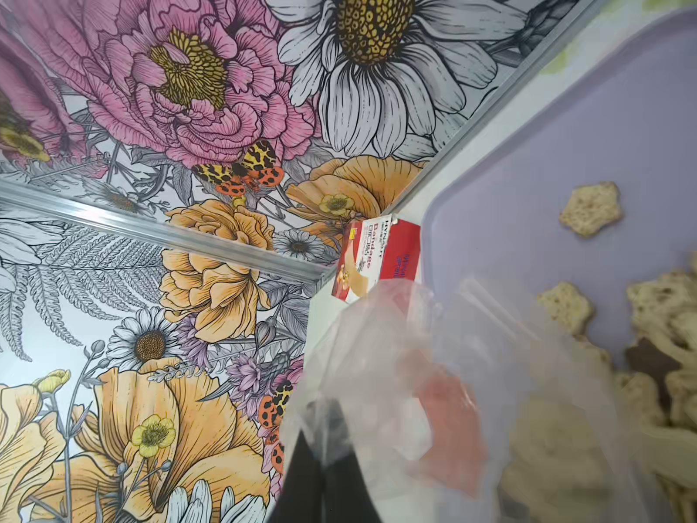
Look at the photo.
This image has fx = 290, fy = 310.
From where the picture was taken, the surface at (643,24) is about 18.9 cm away.
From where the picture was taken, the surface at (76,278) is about 52.9 cm away.
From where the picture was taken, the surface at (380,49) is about 32.7 cm away.
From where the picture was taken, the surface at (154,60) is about 32.9 cm away.
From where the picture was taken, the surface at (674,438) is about 13.9 cm away.
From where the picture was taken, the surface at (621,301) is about 16.7 cm away.
